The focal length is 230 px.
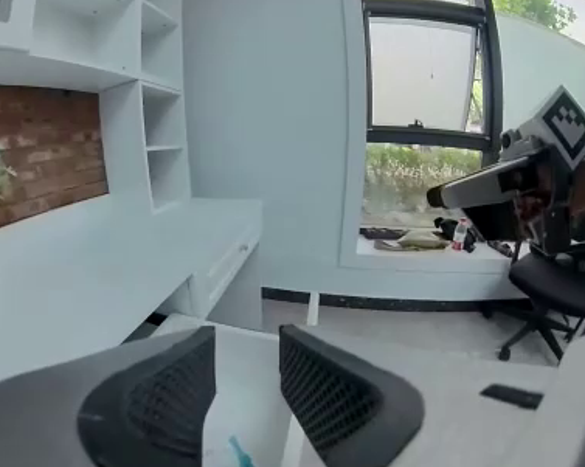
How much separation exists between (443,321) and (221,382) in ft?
5.039

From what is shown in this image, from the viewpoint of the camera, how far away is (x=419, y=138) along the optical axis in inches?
55.06

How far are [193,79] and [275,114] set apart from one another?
0.550m

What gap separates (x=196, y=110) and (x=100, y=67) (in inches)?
30.79

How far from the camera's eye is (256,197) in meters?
1.346

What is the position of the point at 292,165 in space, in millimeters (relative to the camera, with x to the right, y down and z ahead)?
(6, -374, 1263)

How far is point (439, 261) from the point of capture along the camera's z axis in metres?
1.378

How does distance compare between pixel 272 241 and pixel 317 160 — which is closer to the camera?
pixel 317 160

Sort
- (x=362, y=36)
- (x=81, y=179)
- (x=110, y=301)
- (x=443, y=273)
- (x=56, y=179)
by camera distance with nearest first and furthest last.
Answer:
(x=110, y=301), (x=56, y=179), (x=81, y=179), (x=362, y=36), (x=443, y=273)

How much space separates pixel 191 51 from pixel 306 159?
94.9 cm

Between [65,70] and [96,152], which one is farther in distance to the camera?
[96,152]

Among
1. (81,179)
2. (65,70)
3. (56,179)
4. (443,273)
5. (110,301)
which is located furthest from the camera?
(443,273)

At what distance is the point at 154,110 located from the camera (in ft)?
2.966

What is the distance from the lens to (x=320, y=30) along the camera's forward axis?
0.997 m

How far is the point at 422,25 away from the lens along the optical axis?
1155mm

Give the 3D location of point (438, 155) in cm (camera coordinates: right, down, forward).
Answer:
(100.6, -50.2, 147.1)

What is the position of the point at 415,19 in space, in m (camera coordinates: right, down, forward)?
(0.857, -1.329, 1.119)

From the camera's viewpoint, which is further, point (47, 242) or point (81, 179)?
point (81, 179)

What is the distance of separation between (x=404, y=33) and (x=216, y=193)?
1.620m

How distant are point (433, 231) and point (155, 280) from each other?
1716 mm

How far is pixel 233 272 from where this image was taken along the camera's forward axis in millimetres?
739

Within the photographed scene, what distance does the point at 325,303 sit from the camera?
5.122 feet

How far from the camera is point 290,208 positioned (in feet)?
4.439
